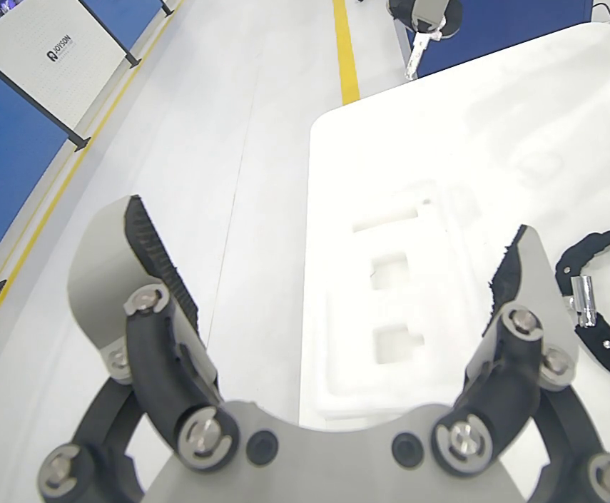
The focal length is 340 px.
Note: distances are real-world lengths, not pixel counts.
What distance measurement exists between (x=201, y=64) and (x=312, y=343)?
3.160 metres

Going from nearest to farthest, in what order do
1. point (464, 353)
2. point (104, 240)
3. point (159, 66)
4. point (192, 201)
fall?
point (104, 240)
point (464, 353)
point (192, 201)
point (159, 66)

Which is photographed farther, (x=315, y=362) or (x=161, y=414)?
(x=315, y=362)

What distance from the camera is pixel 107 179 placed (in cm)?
249.4

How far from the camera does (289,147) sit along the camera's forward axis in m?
1.763

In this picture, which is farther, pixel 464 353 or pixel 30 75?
pixel 30 75

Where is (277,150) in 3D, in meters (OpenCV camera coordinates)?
(-0.146, -0.532, 1.787)

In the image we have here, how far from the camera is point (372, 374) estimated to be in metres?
0.390

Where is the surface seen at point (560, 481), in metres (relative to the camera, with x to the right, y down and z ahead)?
(0.051, 0.047, 0.067)

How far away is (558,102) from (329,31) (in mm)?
2182

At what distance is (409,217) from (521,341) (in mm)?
407

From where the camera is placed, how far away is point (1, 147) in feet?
8.318

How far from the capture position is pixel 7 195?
8.472ft

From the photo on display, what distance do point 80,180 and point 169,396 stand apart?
3.195 m

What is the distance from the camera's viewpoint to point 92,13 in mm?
3309

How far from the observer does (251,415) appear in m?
0.068

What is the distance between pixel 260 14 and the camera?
294.1cm

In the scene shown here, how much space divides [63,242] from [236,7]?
2.854 m

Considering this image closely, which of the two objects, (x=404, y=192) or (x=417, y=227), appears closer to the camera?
(x=417, y=227)

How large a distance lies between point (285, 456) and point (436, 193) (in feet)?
1.487

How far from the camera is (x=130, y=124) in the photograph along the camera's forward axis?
2.851m

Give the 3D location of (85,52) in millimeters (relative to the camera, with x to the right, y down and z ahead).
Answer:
(-2167, -1940, 3226)

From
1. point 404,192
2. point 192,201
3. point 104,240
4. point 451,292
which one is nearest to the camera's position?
point 104,240
